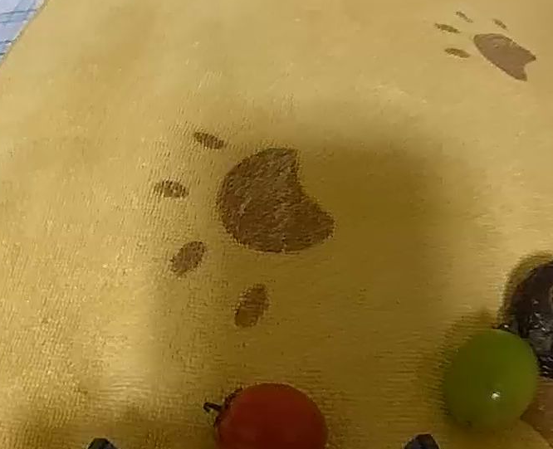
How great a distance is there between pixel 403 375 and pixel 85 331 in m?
0.094

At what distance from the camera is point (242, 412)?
11.6cm

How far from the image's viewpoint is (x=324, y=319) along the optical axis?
5.85 inches

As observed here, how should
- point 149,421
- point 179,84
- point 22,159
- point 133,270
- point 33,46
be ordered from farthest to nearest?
point 33,46 → point 179,84 → point 22,159 → point 133,270 → point 149,421

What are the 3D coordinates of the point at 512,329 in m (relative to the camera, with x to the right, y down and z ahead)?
(0.075, 0.031, 0.147)

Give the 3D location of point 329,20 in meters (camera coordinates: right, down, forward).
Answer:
(0.027, -0.107, 0.249)

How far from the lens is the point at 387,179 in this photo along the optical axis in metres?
0.184

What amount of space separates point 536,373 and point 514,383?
0.011m

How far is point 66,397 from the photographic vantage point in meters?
0.128

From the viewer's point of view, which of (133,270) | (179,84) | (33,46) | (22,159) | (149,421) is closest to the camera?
(149,421)

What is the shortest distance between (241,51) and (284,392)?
0.158 meters

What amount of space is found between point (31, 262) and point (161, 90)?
9.0 centimetres

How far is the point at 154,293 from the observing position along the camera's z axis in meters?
0.148

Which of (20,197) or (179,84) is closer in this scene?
(20,197)

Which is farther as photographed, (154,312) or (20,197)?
(20,197)

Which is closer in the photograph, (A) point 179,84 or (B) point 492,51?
(A) point 179,84

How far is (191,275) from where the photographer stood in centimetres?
15.2

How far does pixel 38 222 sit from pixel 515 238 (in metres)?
0.169

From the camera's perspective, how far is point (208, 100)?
20.0 cm

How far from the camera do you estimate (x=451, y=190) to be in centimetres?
18.5

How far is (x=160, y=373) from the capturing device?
13.5cm

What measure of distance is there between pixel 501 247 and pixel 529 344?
0.151ft

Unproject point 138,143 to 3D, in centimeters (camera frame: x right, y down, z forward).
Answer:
(-5.0, -3.1, 18.2)
